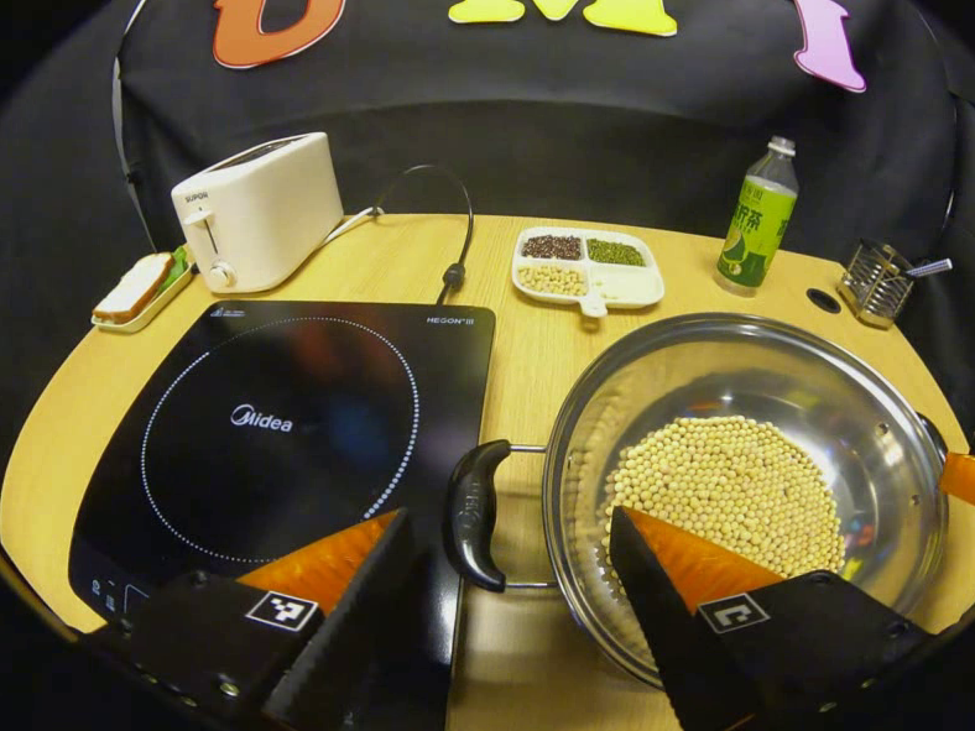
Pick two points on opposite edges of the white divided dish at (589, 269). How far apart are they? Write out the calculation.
Real size ≈ 15.3 cm
Edge pixels: (511, 264), (662, 280)
Size in the image = sqrt((662 - 511)^2 + (280 - 264)^2) = 152 px
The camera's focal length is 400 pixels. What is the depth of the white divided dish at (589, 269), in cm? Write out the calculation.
Depth = focal length * real size / size in the image = 400 * 15.3 / 152 = 40.3 cm
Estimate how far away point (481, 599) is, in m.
0.17
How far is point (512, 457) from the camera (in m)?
0.23
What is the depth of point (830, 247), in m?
0.54
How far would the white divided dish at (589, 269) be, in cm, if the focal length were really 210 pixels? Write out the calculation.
Depth = focal length * real size / size in the image = 210 * 15.3 / 152 = 21.1 cm
